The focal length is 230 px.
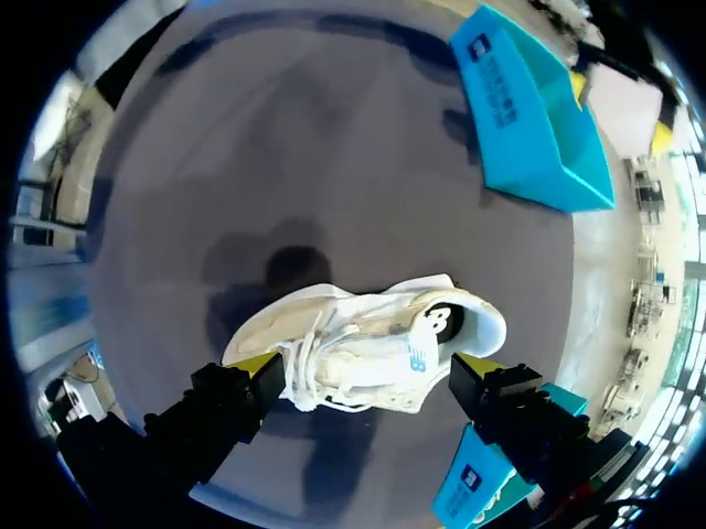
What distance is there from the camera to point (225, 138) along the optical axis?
0.209 m

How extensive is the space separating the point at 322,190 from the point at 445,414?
1.259ft

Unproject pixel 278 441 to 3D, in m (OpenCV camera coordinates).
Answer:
(-0.130, 0.246, 0.250)

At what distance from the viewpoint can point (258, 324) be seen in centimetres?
19.4

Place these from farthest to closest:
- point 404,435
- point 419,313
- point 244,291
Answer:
point 404,435
point 244,291
point 419,313

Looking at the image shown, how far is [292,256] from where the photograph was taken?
244 millimetres

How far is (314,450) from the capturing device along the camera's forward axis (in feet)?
0.867

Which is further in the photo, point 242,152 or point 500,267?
point 500,267

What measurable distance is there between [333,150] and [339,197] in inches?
2.39

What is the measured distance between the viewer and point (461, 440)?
33.7cm

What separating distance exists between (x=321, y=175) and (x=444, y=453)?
0.515 m

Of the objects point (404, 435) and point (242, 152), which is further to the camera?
point (404, 435)

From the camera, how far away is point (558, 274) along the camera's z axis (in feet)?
1.247

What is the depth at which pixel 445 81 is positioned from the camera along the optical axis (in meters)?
0.280

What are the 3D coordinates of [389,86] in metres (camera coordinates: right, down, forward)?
(0.031, -0.268, 0.258)

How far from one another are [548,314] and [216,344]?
58.3cm

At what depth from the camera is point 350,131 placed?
0.250 metres

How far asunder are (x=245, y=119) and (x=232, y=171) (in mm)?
74

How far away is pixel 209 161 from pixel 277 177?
0.096 meters

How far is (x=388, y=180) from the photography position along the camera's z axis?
0.267m

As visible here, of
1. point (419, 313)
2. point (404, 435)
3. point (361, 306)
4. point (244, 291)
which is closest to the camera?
point (419, 313)

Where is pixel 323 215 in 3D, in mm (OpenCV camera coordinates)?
(-50, -62, 250)

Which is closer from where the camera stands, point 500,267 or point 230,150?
point 230,150
